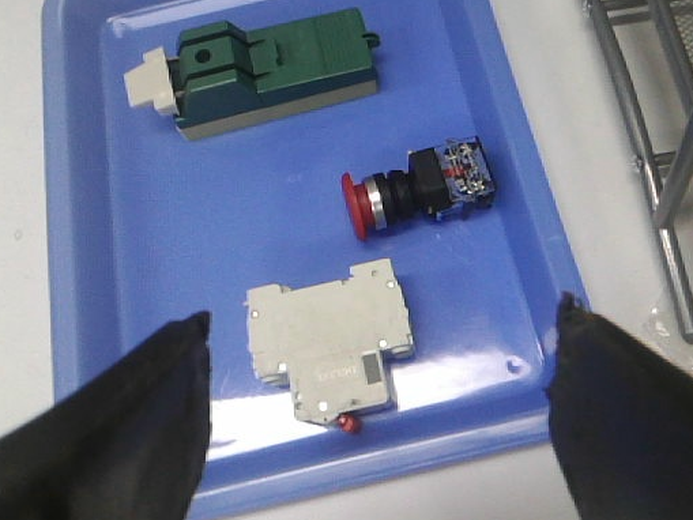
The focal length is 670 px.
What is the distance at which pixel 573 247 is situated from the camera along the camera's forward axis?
355mm

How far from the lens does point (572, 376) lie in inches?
4.21

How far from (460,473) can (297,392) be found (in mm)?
90

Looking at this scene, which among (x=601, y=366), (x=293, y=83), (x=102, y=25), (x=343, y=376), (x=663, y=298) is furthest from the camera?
(x=102, y=25)

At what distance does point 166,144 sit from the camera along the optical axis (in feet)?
1.318

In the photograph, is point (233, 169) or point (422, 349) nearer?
point (422, 349)

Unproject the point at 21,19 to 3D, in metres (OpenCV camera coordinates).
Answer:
(-0.216, -0.160, 0.447)

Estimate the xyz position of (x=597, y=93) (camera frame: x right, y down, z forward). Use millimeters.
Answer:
(146, -97, 377)

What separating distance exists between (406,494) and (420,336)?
76 mm

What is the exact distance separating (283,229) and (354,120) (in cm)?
7.8

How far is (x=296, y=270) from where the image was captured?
370mm

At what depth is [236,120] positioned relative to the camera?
388 millimetres

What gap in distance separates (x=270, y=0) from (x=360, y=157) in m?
0.127

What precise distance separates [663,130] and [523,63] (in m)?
0.090

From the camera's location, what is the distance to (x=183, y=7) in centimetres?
42.9

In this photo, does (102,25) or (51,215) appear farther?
(102,25)

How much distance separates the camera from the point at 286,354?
1.051 feet

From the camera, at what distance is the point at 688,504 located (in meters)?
0.078

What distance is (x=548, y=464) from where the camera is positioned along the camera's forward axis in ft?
1.078

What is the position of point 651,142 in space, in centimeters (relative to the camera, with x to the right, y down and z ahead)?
(16.5, -6.4, 35.3)

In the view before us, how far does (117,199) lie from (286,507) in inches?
7.68

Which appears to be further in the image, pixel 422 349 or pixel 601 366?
pixel 422 349

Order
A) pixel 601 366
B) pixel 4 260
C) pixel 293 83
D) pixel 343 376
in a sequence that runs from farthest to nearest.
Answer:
1. pixel 4 260
2. pixel 293 83
3. pixel 343 376
4. pixel 601 366
